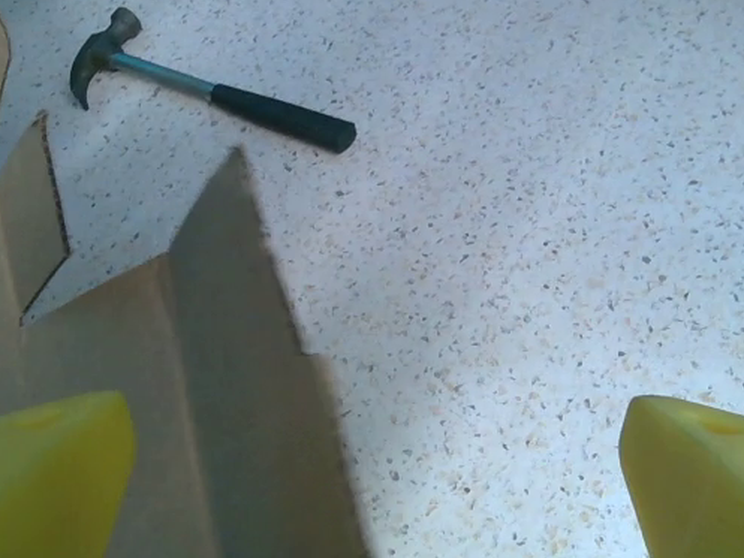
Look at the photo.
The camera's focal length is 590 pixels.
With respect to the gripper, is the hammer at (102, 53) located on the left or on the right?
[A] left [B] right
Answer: [A] left
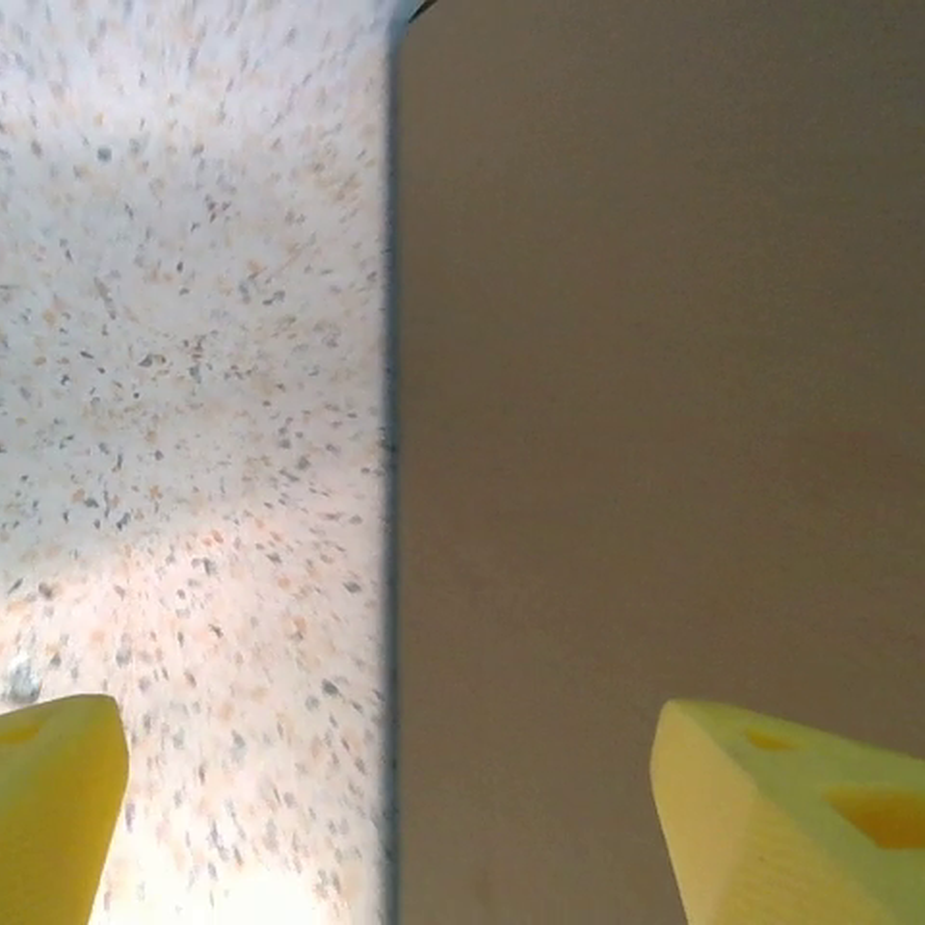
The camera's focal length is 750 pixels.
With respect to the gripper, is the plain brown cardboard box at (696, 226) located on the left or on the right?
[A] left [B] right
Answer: [B] right
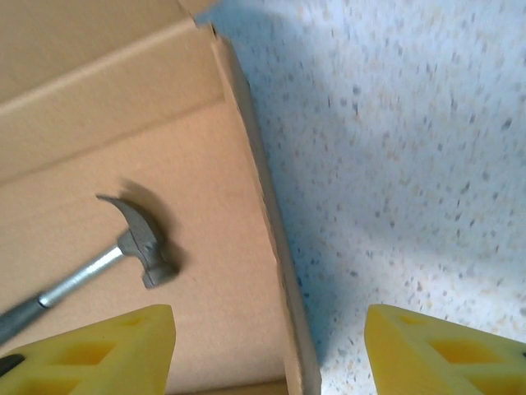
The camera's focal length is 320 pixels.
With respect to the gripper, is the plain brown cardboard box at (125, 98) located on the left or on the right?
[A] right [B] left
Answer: [B] left
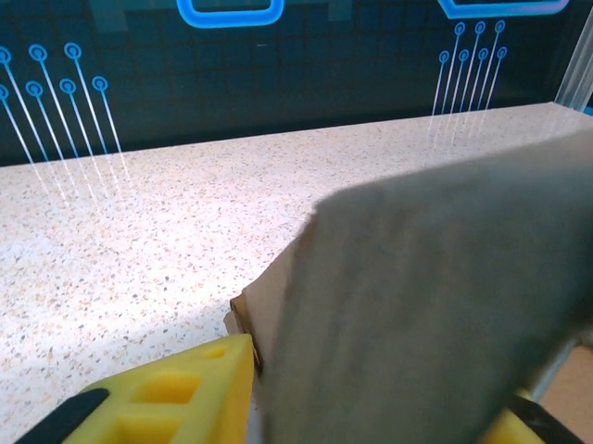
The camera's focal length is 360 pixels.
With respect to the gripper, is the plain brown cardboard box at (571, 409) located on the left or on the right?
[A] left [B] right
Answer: [B] right
